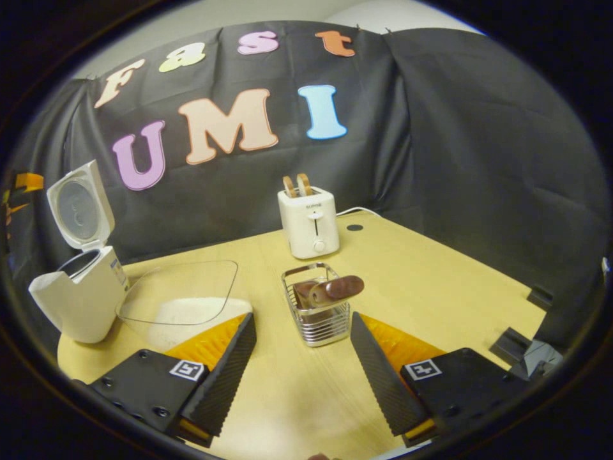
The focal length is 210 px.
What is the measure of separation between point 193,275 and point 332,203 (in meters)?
0.110

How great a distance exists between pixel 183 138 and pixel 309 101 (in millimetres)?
139

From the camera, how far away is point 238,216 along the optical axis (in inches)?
7.92

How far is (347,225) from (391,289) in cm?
9.1

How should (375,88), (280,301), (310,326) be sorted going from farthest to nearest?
(375,88) > (280,301) > (310,326)

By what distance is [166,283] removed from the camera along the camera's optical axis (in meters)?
0.115

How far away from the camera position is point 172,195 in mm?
175

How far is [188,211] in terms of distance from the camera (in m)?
0.185

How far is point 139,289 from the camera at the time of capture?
10.7 centimetres

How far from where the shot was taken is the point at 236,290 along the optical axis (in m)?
0.106

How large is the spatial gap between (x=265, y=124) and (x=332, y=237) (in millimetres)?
148

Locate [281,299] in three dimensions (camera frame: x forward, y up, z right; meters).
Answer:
(0.095, -0.039, -0.012)

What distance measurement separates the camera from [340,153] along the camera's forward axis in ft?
0.659

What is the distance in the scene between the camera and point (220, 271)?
127 millimetres

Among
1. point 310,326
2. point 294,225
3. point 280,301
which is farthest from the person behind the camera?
point 294,225

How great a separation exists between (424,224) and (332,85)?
0.234 meters

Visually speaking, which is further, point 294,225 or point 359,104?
point 359,104

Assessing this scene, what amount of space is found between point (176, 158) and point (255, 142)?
3.30 inches

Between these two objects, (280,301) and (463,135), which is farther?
(463,135)

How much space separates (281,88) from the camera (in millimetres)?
170

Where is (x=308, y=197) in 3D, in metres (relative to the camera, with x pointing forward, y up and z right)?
(0.123, 0.023, 0.001)

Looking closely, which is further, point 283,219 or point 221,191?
point 221,191

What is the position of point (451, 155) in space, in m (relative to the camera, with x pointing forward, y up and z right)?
(0.183, 0.102, 0.171)
